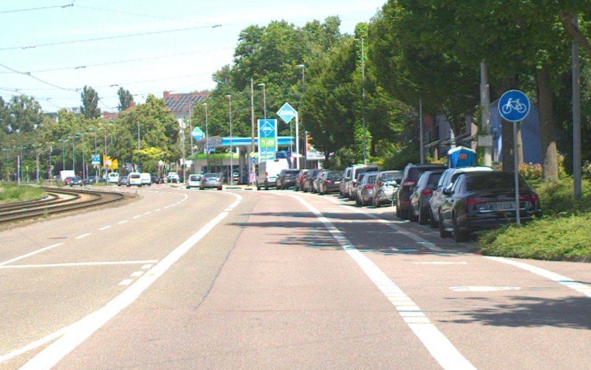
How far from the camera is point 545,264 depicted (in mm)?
28975

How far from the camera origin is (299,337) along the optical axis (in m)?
17.2

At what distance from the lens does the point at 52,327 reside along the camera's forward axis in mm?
18526

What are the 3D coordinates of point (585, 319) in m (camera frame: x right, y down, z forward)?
(2.99, 1.37, 19.29)

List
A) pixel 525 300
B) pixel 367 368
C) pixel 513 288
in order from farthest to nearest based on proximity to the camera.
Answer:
pixel 513 288, pixel 525 300, pixel 367 368

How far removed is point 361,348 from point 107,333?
108 inches

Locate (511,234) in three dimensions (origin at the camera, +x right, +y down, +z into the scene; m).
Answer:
(4.04, 0.92, 34.98)

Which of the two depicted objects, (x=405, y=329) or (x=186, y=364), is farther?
(x=405, y=329)

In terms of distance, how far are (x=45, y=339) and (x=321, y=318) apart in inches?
130

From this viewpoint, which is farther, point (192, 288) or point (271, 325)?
point (192, 288)

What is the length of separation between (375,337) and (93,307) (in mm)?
4808

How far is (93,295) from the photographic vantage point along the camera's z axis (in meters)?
23.2

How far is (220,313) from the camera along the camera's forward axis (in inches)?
789

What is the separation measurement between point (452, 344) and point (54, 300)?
6902 millimetres

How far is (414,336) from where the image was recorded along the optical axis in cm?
1763

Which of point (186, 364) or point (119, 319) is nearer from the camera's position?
point (186, 364)

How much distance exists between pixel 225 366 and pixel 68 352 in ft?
5.69

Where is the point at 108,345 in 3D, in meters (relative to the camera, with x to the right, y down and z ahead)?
(-1.62, 1.38, 16.25)

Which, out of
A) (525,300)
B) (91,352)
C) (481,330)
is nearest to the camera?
(91,352)

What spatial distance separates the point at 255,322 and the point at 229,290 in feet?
15.5

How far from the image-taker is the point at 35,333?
17920 millimetres

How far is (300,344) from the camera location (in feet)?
54.2

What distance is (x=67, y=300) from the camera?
22.1 m
